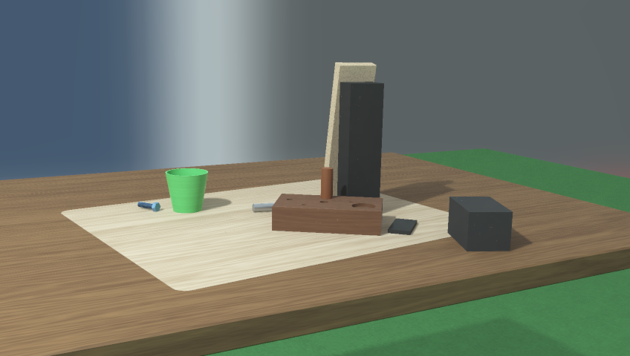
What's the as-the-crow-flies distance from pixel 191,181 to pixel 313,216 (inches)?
7.6
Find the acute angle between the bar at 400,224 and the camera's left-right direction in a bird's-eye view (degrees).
74
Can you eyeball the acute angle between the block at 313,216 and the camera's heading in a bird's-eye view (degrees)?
84
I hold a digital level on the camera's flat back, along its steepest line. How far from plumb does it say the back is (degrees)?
11
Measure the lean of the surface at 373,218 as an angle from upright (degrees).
0
